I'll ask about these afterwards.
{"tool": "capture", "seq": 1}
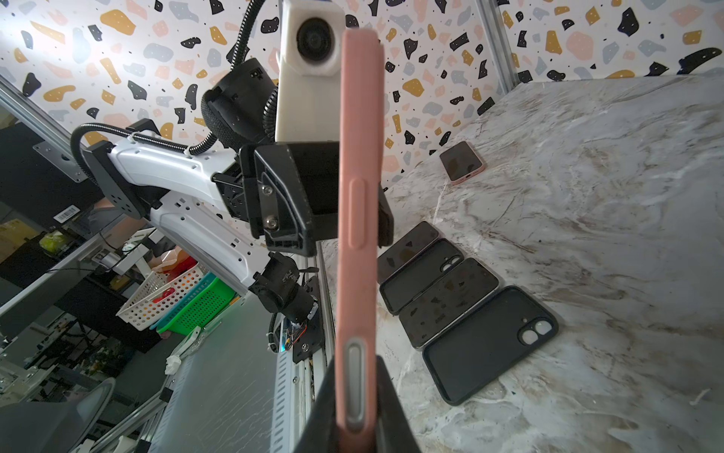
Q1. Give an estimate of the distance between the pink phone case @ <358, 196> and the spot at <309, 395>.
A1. about 44.2 centimeters

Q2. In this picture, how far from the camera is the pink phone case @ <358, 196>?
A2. about 6.4 centimeters

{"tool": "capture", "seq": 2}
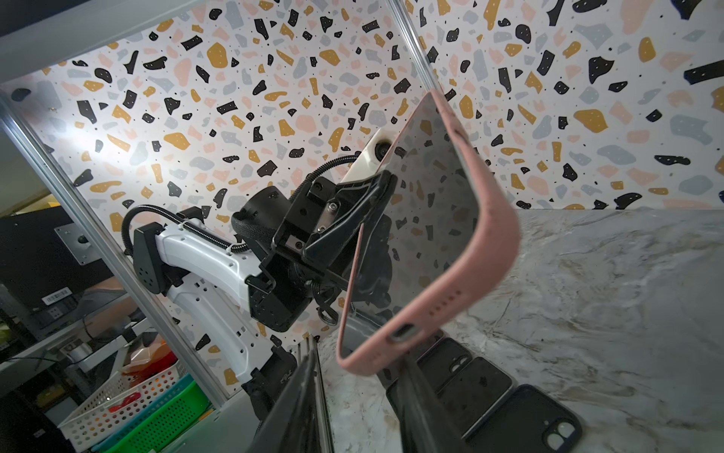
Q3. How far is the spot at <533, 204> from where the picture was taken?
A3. about 74.9 centimeters

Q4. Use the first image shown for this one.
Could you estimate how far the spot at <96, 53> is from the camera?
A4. about 57.5 centimeters

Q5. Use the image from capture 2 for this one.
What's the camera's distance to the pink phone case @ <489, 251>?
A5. about 5.2 centimeters

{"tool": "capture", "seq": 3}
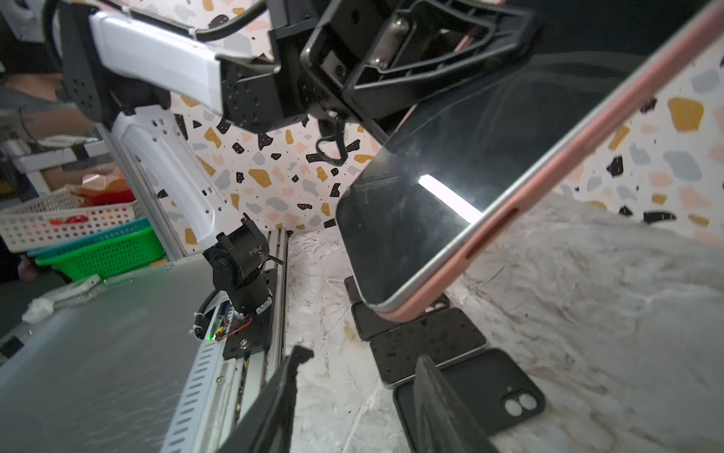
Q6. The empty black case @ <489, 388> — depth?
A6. about 28.6 centimeters

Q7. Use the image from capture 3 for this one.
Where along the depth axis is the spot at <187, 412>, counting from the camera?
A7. about 32.2 centimeters

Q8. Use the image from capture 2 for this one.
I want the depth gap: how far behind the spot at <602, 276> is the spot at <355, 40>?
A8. about 39.5 centimeters

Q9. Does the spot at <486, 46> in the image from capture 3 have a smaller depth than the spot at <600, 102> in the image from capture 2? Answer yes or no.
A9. yes

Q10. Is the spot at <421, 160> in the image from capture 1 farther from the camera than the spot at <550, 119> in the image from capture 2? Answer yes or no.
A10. yes

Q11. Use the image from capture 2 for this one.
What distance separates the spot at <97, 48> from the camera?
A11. about 66.4 centimeters

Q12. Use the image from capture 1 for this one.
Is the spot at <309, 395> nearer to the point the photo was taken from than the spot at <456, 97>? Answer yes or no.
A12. yes

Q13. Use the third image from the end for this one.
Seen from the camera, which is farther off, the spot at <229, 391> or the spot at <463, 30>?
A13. the spot at <463, 30>

